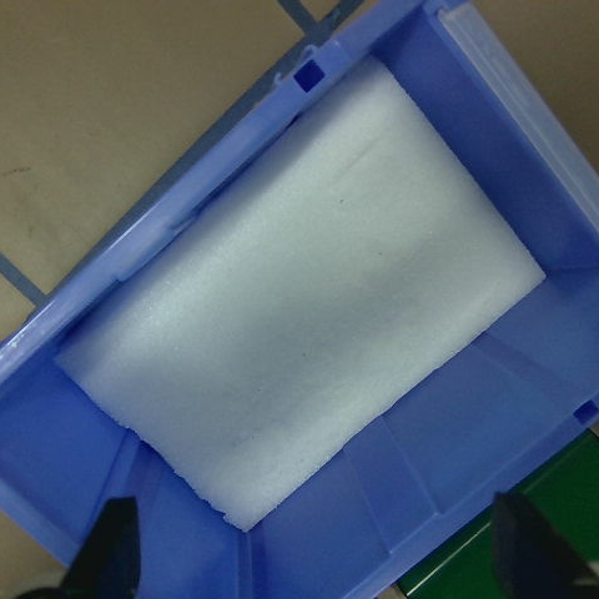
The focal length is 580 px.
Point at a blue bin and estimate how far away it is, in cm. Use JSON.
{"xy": [16, 427], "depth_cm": 28.2}
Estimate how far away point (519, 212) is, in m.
0.336
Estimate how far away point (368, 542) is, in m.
0.285
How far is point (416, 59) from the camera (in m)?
0.305
